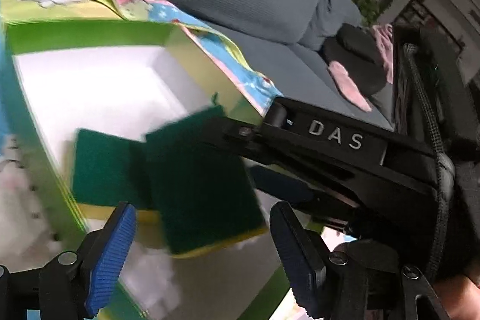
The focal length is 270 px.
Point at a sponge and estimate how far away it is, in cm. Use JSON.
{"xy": [203, 195], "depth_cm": 15.8}
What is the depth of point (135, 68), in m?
0.319
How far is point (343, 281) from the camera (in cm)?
6.2
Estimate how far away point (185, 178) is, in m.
0.167
